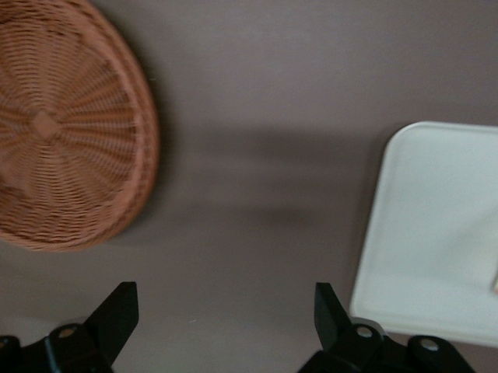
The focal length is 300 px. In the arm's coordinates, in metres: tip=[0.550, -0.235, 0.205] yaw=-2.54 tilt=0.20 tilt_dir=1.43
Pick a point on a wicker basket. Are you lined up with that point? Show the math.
Wicker basket: at (66, 128)
Spot straight below the gripper: (262, 182)
Error right in the image ≈ -0.228 m
Error up in the image ≈ 0.063 m
Image right, in the arm's axes = (cos(yaw), sin(yaw)) = (cos(-2.54), sin(-2.54)) = (-0.824, -0.566)
Image up, in the arm's axes = (-sin(yaw), cos(yaw)) = (0.566, -0.824)
Move = error right × image right + error up × image up = -0.228 × (-0.824, -0.566) + 0.063 × (0.566, -0.824) = (0.224, 0.077) m
Goal = tip + move = (0.550, -0.235) + (0.224, 0.077) = (0.774, -0.158) m
Length of the move = √(0.224² + 0.077²) = 0.237 m
Lined up (within 0.02 m)? 0.237 ≥ 0.02, so no
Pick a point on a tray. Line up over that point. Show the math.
Tray: at (436, 232)
Spot straight below the gripper: (262, 182)
Error right in the image ≈ 0.201 m
Error up in the image ≈ -0.054 m
Image right, in the arm's axes = (cos(yaw), sin(yaw)) = (cos(-2.54), sin(-2.54)) = (-0.824, -0.566)
Image up, in the arm's axes = (-sin(yaw), cos(yaw)) = (0.566, -0.824)
Move = error right × image right + error up × image up = 0.201 × (-0.824, -0.566) + (-0.054) × (0.566, -0.824) = (-0.196, -0.069) m
Goal = tip + move = (0.550, -0.235) + (-0.196, -0.069) = (0.354, -0.304) m
Length of the move = √((-0.196)² + (-0.069)²) = 0.208 m
Lined up to begin with (within 0.02 m)? 0.208 ≥ 0.02, so no
